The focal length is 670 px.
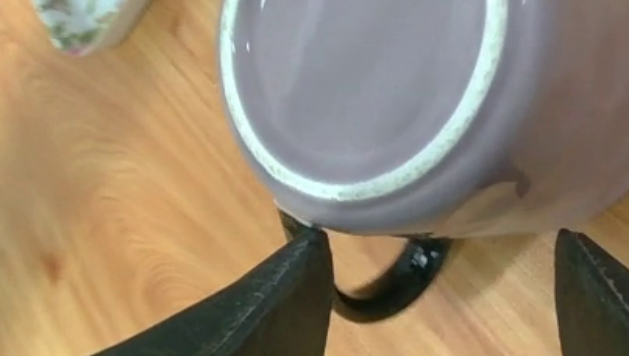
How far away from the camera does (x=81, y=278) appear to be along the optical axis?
0.343 metres

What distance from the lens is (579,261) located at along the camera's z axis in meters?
0.114

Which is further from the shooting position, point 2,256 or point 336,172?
point 2,256

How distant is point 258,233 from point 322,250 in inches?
5.04

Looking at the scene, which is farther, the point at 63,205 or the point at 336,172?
the point at 63,205

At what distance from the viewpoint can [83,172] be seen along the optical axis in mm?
344

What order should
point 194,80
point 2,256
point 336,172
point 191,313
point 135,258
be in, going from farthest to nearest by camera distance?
point 2,256
point 135,258
point 194,80
point 336,172
point 191,313

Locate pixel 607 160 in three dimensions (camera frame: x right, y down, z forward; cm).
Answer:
(6.7, -0.4, 14.5)

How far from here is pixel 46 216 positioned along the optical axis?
36.5cm

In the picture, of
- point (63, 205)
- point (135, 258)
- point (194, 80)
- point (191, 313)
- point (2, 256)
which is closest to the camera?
point (191, 313)

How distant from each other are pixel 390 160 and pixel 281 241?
0.142m

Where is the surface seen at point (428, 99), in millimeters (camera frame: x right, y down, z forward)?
(20, -14, 118)

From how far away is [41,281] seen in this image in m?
0.366

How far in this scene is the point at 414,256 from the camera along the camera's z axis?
0.220 m

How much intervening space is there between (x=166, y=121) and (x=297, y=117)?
17.8cm

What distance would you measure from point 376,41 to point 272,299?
5.2cm

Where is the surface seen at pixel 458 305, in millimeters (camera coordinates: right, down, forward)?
(46, 40, 209)

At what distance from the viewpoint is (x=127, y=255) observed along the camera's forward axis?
1.054ft

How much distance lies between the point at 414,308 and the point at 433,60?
121mm

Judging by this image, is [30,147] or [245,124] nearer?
[245,124]

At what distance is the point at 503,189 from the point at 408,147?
0.068 feet

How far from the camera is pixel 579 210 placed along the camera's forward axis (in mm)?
162

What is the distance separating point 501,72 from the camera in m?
0.109
